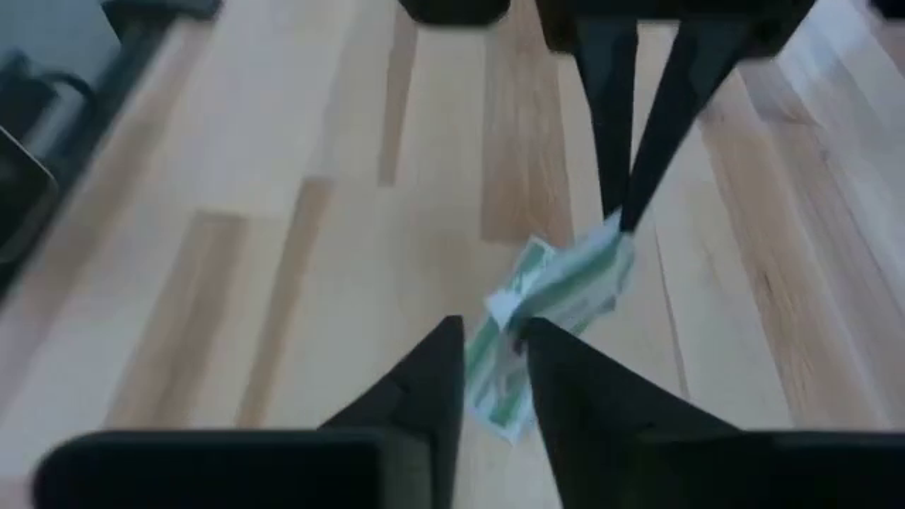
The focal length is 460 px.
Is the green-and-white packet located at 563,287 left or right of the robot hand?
right
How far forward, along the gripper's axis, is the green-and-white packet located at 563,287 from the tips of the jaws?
1.3 cm
